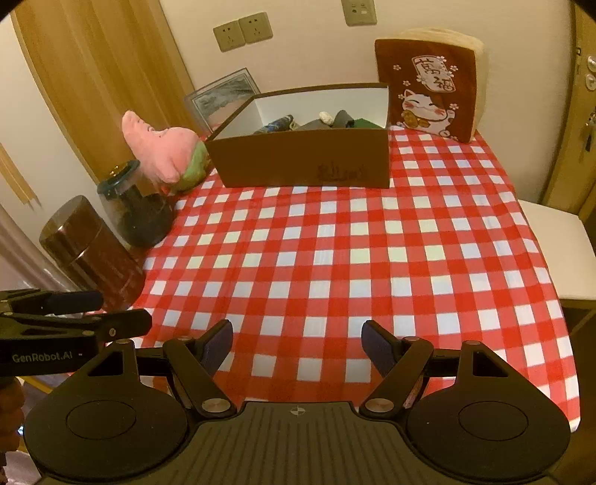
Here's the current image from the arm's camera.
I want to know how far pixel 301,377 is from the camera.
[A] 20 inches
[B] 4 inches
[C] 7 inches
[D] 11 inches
D

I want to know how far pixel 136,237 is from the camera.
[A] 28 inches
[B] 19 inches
B

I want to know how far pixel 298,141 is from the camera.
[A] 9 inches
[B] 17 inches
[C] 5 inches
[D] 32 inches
B

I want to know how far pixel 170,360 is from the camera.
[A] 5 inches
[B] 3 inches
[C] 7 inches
B

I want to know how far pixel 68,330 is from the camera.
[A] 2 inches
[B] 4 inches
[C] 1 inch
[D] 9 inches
B

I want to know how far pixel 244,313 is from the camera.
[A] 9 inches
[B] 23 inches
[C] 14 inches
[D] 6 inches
C

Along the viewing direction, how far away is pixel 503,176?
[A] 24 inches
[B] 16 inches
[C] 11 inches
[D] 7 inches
B

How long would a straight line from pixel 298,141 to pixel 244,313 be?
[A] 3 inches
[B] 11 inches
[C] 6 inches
B

